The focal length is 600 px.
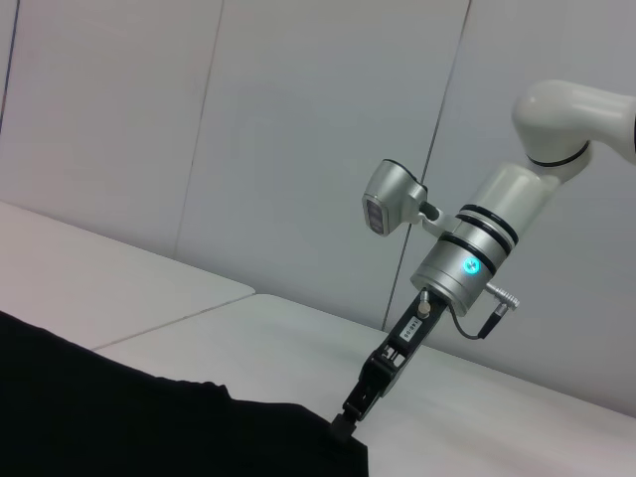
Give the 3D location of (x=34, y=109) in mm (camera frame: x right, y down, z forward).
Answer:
(-445, -211, 982)

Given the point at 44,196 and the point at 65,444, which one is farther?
the point at 44,196

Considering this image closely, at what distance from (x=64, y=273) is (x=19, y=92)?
1.306 feet

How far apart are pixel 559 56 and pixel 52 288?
2.204 feet

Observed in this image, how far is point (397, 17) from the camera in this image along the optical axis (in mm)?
809

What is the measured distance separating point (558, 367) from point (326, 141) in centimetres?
43.2

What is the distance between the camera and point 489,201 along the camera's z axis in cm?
50.9

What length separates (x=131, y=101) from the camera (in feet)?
3.059

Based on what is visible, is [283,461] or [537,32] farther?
[537,32]

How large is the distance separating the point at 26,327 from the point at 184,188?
38.8 cm

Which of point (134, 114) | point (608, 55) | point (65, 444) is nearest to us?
point (65, 444)

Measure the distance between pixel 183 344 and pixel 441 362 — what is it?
1.100 ft

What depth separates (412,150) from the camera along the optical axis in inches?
32.41

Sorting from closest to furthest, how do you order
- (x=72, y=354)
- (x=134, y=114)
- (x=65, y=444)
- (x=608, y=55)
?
(x=65, y=444) → (x=72, y=354) → (x=608, y=55) → (x=134, y=114)

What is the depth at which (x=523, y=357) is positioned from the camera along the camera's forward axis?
806 mm

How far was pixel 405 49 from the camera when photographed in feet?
2.661

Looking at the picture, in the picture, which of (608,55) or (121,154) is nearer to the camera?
(608,55)

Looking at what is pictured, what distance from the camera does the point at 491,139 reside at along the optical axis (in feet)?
2.606

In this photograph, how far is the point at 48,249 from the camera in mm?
836

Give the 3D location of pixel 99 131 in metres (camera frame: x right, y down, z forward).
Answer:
(-0.331, -0.172, 0.954)

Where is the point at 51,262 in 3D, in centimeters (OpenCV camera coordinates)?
(-33.5, 2.8, 78.6)

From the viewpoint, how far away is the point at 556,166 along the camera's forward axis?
0.532 metres

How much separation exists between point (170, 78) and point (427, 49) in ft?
1.245
